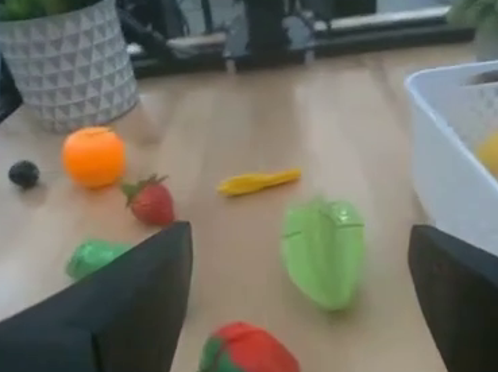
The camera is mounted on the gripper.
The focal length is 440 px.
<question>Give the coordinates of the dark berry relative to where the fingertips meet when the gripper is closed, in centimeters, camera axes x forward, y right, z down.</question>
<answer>(29.3, -22.7, -2.7)</answer>
